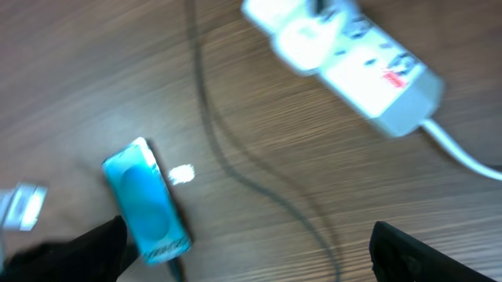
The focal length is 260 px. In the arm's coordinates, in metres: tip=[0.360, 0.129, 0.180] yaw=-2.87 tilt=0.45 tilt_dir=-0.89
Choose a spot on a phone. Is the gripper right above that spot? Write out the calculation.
Phone: at (131, 169)
Where the gripper would land: (281, 169)
Offset right in the image ≈ -0.183 m
Offset up in the image ≈ -0.005 m
Image right, in the arm's axes = (cos(yaw), sin(yaw)) = (cos(-2.87), sin(-2.87)) = (-0.963, -0.268)
Image up, in the arm's axes = (-sin(yaw), cos(yaw)) = (0.268, -0.963)
Move = offset right * image right + offset up * image up = -0.183 * (-0.963, -0.268) + (-0.005) * (0.268, -0.963) = (0.175, 0.054) m
Goal = tip + move = (0.360, 0.129) + (0.175, 0.054) = (0.535, 0.183) m
Length of the move = sqrt(0.175^2 + 0.054^2) = 0.183 m
Lined up (within 0.02 m)? 0.183 >= 0.02, so no
